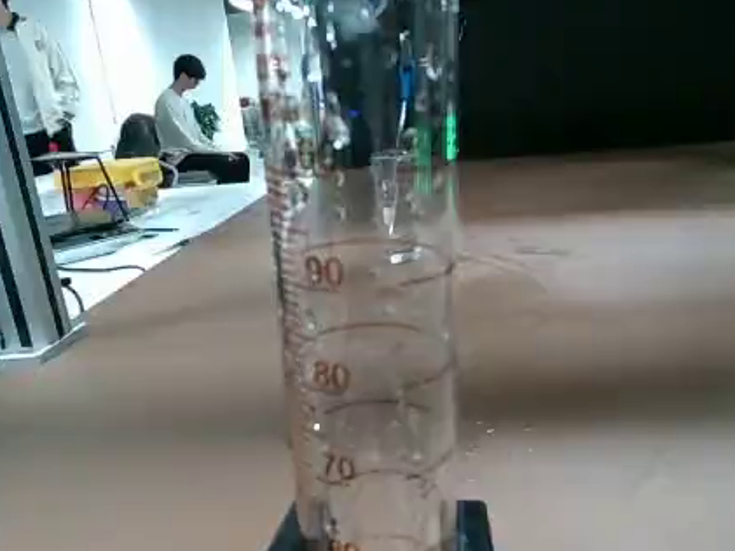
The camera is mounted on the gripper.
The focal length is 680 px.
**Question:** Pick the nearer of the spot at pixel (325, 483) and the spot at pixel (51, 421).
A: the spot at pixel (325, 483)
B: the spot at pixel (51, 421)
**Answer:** A

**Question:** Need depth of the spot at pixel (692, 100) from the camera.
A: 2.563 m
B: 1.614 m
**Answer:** B

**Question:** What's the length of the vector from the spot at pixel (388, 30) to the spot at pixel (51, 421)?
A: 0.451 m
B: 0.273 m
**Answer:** A

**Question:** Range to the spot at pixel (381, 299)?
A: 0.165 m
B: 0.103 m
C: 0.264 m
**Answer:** B

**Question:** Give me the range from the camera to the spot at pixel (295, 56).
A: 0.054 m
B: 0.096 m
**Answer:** B

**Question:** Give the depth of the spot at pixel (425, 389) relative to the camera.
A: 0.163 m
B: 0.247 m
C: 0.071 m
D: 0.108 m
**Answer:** D

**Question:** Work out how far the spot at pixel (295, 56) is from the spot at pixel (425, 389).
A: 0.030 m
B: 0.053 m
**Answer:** B

